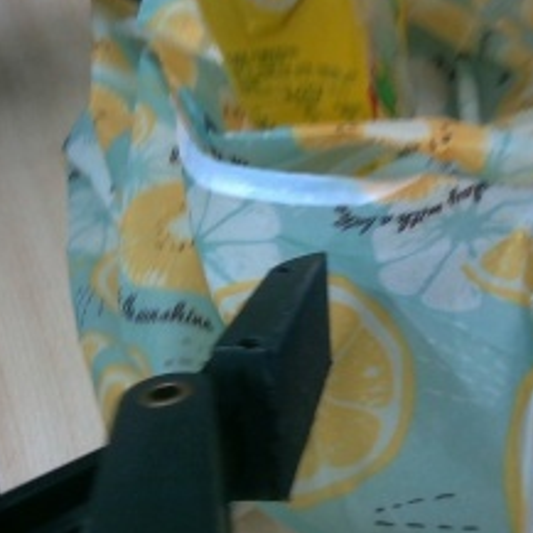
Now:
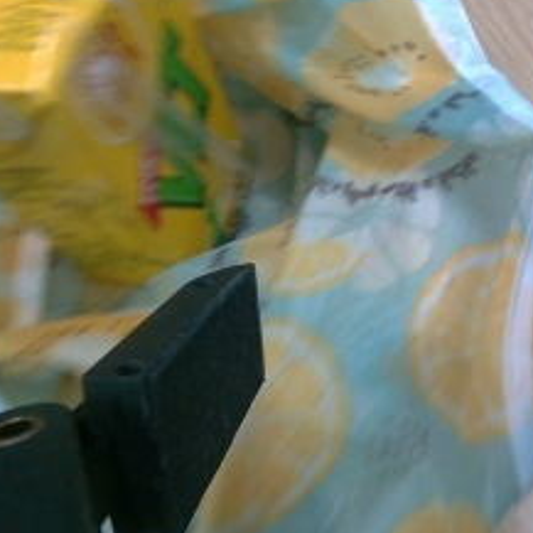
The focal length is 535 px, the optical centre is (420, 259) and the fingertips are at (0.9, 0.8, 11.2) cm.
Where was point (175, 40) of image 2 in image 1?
out of view
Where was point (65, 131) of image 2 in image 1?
out of view
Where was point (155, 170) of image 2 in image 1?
[374, 63]
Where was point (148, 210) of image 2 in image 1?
[371, 98]
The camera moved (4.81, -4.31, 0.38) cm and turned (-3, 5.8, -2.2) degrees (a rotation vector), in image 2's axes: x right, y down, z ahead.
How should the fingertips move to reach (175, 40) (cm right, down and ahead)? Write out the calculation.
In image 1: out of view, so can't triangulate
Depth: about 15.6 cm
Right of the camera = (x - centre x) * depth / focal length = (175 - 420) * 15.6 / 535 = -7.1 cm
Down from the camera = (y - centre y) * depth / focal length = (40 - 259) * 15.6 / 535 = -6.4 cm
Offset = (right, down, depth) - fingertips = (-7.1, -6.4, 15.6) - (0.9, 0.8, 11.2) = (-8.0, -7.2, 4.4) cm
Would the fingertips close on that exact spot? no
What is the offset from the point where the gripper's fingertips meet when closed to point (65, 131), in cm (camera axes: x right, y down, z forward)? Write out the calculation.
In image 1: out of view, so can't triangulate
Depth: about 11.9 cm
Right of the camera = (x - centre x) * depth / focal length = (65 - 420) * 11.9 / 535 = -7.9 cm
Down from the camera = (y - centre y) * depth / focal length = (131 - 259) * 11.9 / 535 = -2.8 cm
Offset = (right, down, depth) - fingertips = (-7.9, -2.8, 11.9) - (0.9, 0.8, 11.2) = (-8.8, -3.6, 0.7) cm
Would the fingertips close on that exact spot? no
